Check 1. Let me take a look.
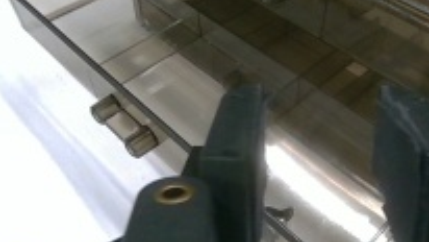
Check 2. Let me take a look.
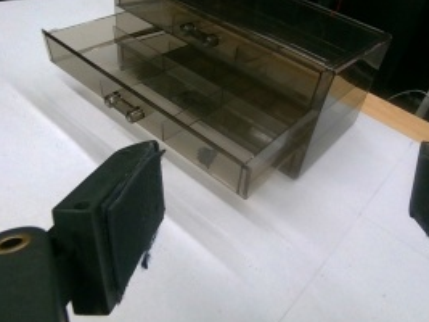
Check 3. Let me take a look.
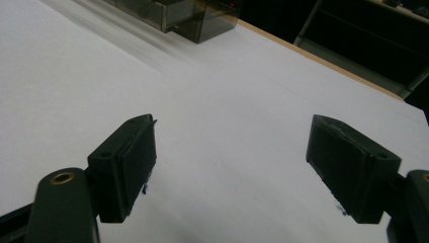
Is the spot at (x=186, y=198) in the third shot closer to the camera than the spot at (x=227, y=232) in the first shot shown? Nope
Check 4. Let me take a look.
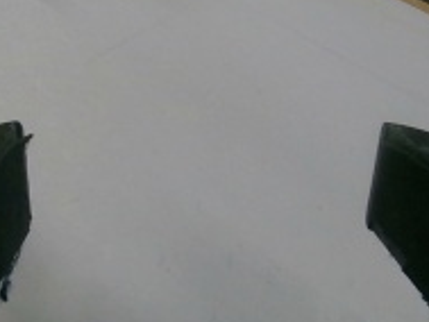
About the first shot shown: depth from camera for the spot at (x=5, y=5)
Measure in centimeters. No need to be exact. 34 centimeters
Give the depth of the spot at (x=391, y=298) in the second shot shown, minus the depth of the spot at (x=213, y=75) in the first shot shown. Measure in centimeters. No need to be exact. -5 centimeters
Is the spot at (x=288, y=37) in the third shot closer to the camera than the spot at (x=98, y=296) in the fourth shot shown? Nope
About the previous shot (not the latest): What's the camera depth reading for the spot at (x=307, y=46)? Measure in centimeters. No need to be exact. 157 centimeters
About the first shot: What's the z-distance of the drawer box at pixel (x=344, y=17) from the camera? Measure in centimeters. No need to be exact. 17 centimeters
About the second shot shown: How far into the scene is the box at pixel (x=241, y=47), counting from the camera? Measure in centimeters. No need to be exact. 27 centimeters
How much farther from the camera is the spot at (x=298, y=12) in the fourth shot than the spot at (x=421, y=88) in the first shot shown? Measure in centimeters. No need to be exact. 17 centimeters
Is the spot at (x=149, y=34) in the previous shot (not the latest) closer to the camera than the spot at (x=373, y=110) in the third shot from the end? Yep
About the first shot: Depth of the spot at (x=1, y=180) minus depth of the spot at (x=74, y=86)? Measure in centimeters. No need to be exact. -5 centimeters
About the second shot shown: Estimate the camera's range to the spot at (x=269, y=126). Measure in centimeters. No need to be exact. 28 centimeters
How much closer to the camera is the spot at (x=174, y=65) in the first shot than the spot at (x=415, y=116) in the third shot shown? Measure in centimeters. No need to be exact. 6 centimeters
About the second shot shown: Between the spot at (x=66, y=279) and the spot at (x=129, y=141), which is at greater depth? The spot at (x=129, y=141)
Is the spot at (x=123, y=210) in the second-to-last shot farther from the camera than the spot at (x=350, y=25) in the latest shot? Nope
